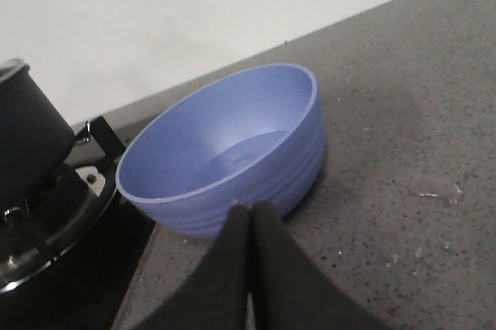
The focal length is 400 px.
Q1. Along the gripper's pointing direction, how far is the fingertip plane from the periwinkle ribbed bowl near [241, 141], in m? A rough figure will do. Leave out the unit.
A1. 0.22

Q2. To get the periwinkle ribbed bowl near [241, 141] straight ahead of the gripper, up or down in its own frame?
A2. down

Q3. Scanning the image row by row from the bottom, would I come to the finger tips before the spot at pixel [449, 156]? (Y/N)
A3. Y

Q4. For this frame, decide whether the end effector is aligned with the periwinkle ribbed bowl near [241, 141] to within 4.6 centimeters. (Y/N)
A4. N

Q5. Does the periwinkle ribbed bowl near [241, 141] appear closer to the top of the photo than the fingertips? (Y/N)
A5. Y

